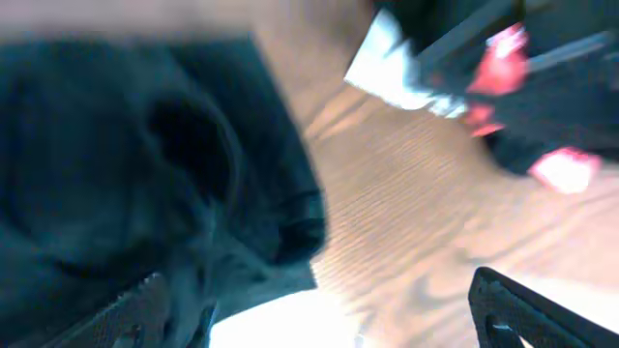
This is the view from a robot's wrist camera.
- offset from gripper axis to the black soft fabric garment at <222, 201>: Left by 7.6 centimetres and down by 6.7 centimetres
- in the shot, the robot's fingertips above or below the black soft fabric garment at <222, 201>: Below
